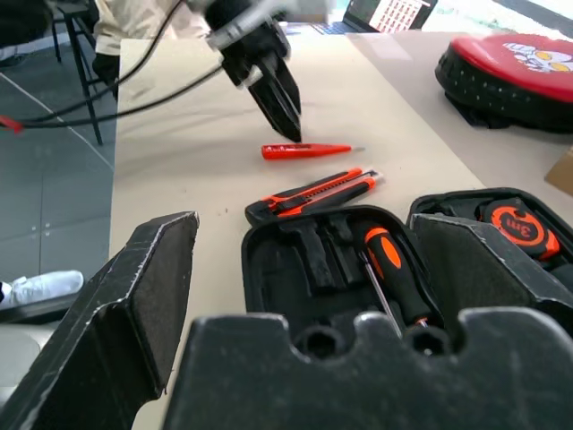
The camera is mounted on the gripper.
Taking pixel <423, 227> as the closer one, how much farther is pixel <316, 290> in inches? No need to be exact. Answer: 7
Give the 3D distance separating pixel <524, 322> and pixel <423, 227>. (Unit: inches) No need to be exact. Answer: 2
For this image, determine the depth of pixel <236, 46>. (Unit: inches) No need to be exact. Answer: 13
